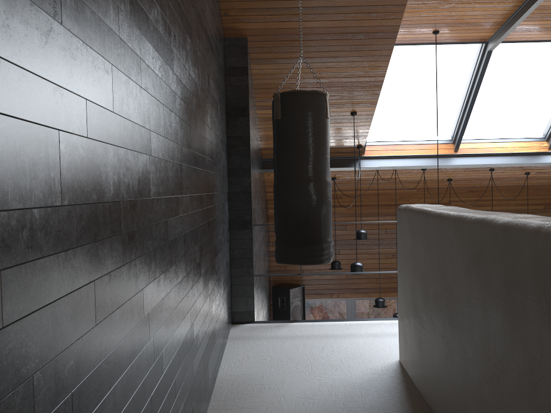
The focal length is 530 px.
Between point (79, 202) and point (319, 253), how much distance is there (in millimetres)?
2858

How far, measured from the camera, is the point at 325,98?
12.6 ft

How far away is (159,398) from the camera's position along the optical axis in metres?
1.77

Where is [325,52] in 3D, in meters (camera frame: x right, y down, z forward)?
(0.48, -1.48, 5.07)

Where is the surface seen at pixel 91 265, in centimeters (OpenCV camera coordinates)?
(-39, 13, 114)

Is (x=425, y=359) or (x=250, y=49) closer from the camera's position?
(x=425, y=359)

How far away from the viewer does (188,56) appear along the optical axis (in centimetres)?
259

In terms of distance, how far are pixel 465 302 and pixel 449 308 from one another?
0.81 ft

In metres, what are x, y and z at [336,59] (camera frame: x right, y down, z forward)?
(0.60, -1.44, 5.18)

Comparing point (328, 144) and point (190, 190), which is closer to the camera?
point (190, 190)

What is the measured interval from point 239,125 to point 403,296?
7.34 feet

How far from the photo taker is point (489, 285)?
1995 mm

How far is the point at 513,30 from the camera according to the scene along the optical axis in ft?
18.9

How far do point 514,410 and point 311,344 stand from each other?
8.11 ft

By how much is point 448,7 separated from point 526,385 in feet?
14.3

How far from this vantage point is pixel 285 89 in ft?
18.6

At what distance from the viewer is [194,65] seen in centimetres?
282

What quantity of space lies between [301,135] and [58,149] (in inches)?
114

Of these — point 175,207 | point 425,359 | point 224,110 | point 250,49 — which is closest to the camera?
point 175,207

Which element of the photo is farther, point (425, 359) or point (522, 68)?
point (522, 68)

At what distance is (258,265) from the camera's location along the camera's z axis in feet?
19.1

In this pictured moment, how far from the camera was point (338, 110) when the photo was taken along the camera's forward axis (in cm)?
611

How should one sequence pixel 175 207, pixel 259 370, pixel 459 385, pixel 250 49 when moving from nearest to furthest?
pixel 175 207 < pixel 459 385 < pixel 259 370 < pixel 250 49
